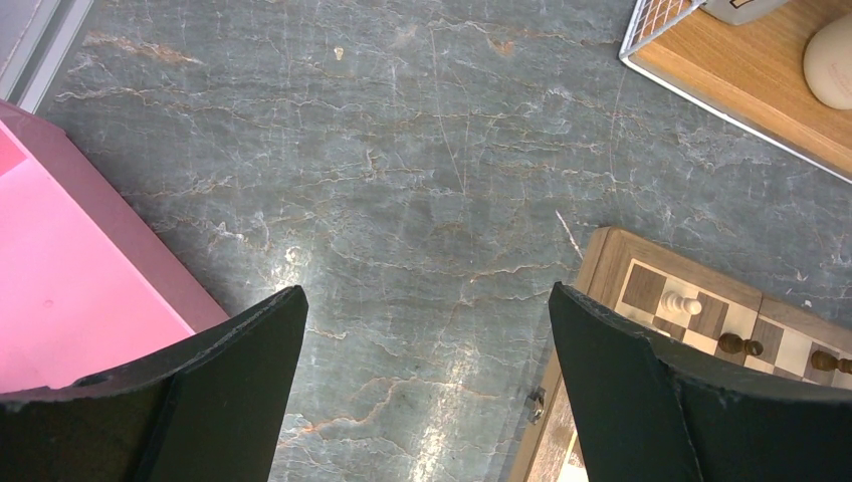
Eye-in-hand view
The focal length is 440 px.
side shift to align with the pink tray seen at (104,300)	Left: 20.6 centimetres
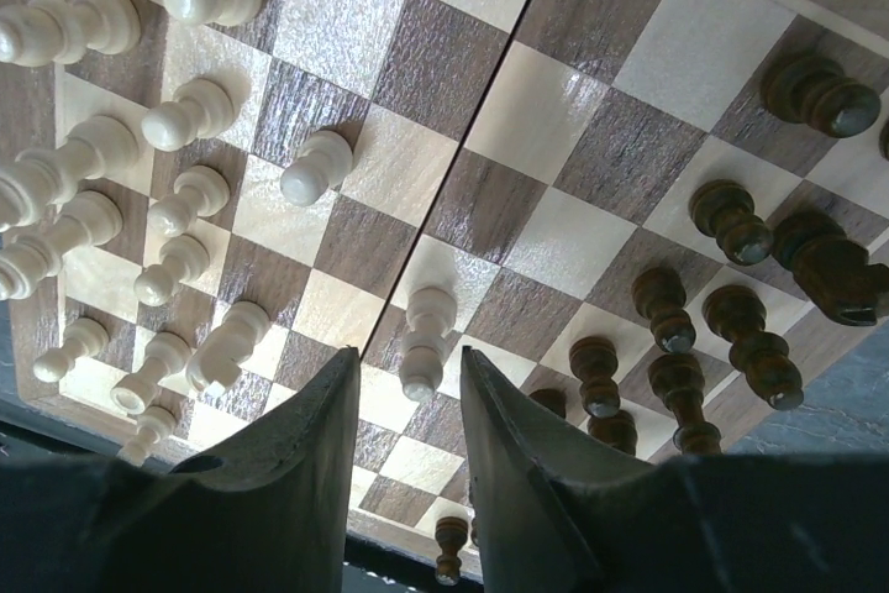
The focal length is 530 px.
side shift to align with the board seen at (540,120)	Right: 3.6 centimetres
